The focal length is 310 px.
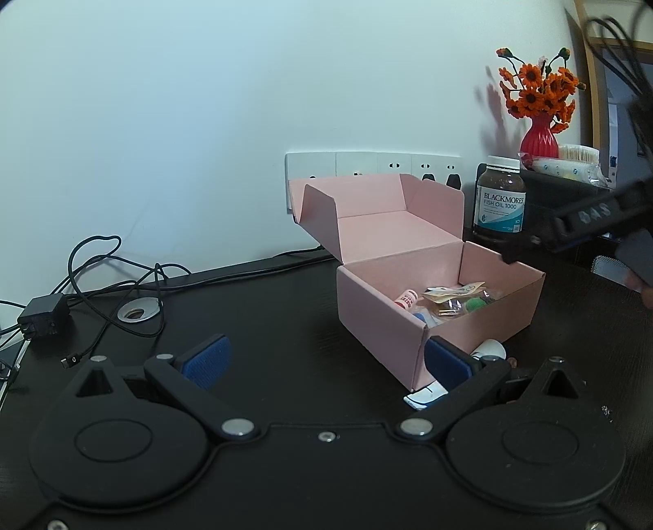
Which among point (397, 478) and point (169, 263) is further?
point (169, 263)

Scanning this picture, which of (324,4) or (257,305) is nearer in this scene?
(257,305)

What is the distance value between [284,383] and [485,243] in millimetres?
462

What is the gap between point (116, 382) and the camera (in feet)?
0.22

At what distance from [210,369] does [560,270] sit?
0.53 metres

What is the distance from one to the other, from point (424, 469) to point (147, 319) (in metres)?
0.32

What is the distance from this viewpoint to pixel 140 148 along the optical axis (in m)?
0.34

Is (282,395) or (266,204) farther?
(266,204)

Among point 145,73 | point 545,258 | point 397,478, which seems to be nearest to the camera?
point 397,478

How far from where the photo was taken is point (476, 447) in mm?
48

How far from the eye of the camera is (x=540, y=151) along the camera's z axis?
0.58 m

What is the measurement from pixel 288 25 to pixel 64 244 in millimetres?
482

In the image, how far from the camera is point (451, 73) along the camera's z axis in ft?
1.83

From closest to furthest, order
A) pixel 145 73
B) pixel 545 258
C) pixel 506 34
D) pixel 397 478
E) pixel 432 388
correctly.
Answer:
1. pixel 397 478
2. pixel 432 388
3. pixel 145 73
4. pixel 545 258
5. pixel 506 34

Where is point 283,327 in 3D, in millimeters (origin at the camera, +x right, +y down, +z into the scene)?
(-42, 59, 290)

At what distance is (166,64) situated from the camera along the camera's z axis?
0.32 metres

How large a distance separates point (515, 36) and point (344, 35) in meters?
0.70

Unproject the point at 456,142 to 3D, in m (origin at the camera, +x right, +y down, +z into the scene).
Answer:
(0.299, -0.285, 0.616)

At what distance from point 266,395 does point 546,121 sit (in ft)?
2.77

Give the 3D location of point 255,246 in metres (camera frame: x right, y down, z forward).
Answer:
(-0.110, -0.030, 0.468)

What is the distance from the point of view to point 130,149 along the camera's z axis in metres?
0.34

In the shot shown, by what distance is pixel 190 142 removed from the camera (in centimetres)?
37.6

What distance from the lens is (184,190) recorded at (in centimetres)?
39.1
